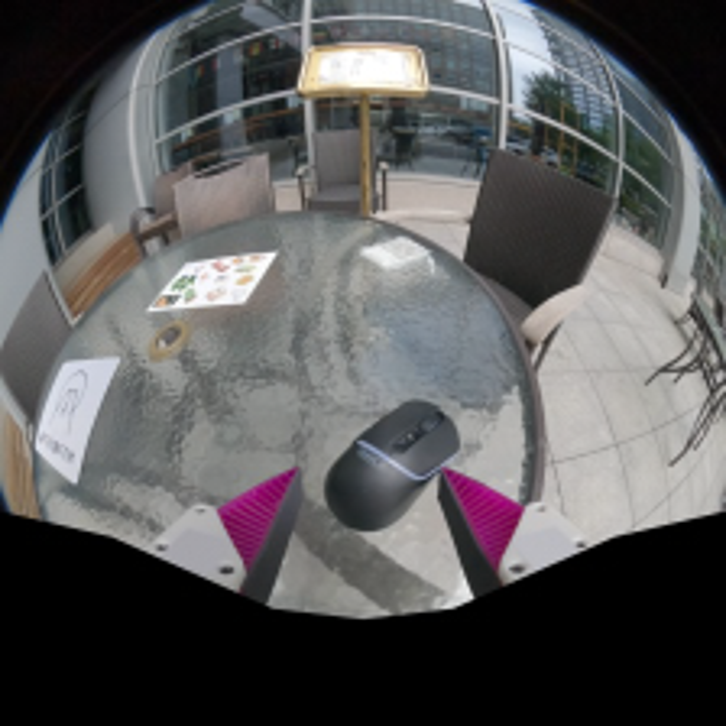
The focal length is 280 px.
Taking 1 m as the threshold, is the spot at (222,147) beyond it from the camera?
yes
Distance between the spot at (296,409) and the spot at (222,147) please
3.574 m
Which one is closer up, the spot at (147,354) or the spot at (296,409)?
the spot at (296,409)
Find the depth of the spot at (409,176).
2.235 m
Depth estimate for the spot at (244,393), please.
0.266 m
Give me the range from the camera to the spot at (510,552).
0.067 m
